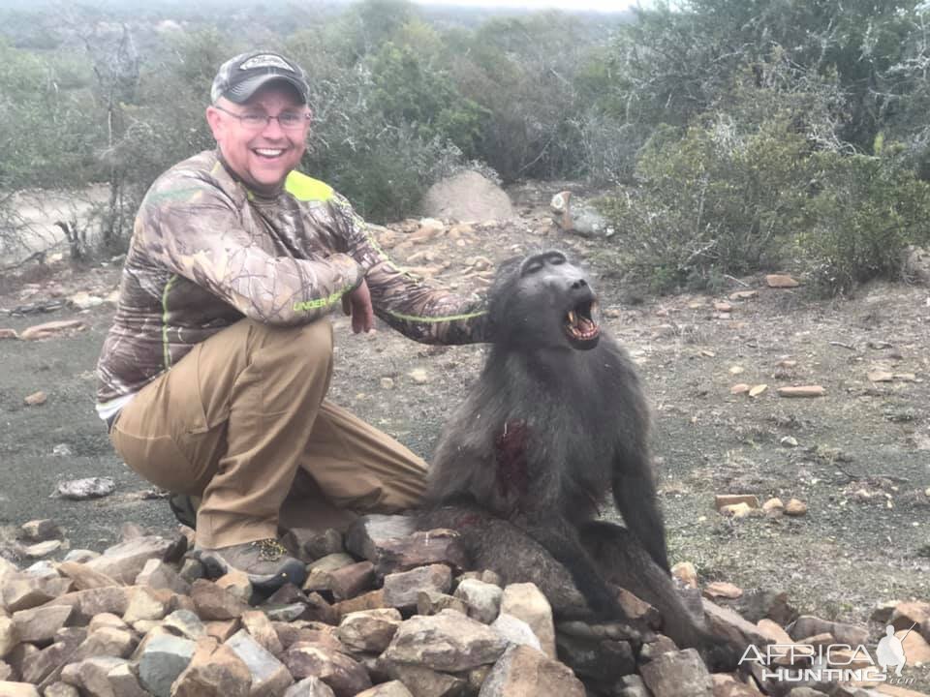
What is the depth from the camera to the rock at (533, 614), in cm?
214.3
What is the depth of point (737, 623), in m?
2.480
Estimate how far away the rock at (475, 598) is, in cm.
218.8
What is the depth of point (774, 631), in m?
2.572
